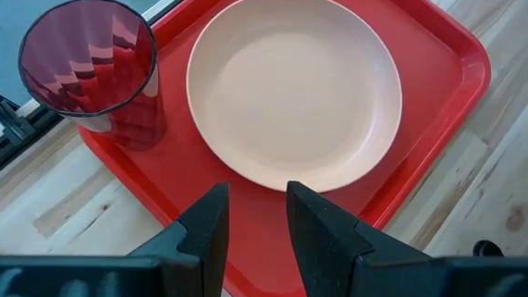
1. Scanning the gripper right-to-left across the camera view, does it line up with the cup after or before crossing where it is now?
after
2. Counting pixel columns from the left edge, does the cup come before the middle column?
yes
